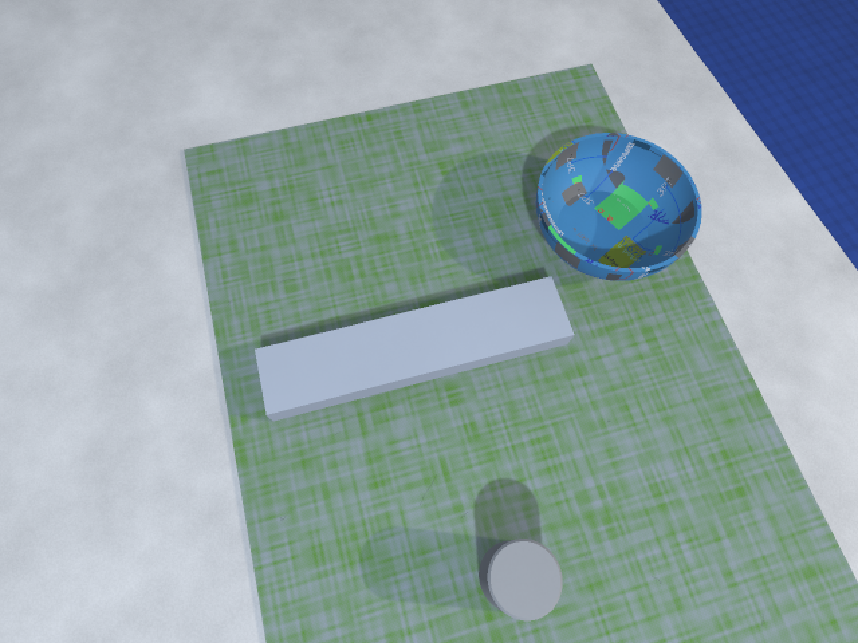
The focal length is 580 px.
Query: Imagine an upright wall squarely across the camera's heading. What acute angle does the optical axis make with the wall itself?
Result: 22°
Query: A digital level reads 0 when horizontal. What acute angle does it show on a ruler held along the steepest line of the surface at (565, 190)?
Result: 44°
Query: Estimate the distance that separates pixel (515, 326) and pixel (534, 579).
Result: 11.7 centimetres
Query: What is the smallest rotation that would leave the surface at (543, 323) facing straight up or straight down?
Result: 0°
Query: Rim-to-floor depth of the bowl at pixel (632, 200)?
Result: 2.9 centimetres
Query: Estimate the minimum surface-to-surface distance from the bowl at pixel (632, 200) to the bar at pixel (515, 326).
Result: 1.0 centimetres
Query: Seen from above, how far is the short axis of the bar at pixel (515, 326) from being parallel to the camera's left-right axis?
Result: 71°
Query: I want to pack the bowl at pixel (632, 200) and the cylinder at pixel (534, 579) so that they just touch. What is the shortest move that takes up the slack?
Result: 13.0 centimetres
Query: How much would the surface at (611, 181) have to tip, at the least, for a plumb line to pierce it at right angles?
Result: 44°
